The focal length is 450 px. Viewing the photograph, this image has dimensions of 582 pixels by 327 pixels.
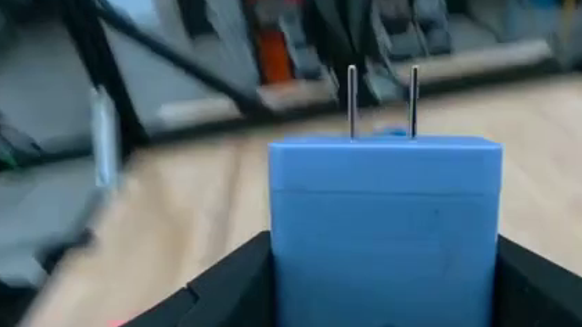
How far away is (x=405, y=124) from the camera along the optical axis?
63.9cm

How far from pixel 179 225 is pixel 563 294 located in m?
0.49

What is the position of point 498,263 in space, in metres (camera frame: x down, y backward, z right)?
(0.020, -0.084, 0.041)

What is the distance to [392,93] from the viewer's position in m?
0.70

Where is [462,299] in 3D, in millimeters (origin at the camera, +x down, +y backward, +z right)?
(25, -80, 32)

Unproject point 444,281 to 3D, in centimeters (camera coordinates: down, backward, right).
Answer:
(2.2, -8.0, 2.8)

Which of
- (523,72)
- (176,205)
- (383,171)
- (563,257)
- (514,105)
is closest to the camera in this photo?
(383,171)

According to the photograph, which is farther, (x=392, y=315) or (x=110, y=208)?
(x=110, y=208)

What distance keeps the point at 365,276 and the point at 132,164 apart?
673mm

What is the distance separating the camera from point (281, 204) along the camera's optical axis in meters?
0.09

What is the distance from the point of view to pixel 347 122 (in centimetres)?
68.4

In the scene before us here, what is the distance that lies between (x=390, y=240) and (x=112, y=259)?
0.47m

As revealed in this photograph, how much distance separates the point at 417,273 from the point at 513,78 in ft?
2.30

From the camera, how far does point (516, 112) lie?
1.966 ft

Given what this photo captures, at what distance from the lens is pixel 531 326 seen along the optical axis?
73 millimetres

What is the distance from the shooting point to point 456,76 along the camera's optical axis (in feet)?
2.32

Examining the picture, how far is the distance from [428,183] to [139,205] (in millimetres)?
554

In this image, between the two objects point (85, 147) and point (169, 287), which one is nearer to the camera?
point (169, 287)

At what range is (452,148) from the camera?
7.6cm

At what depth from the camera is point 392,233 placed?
0.263 ft

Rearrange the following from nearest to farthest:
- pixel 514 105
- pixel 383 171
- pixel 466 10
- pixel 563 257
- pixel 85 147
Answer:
pixel 383 171
pixel 563 257
pixel 514 105
pixel 85 147
pixel 466 10

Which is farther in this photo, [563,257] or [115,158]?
[115,158]
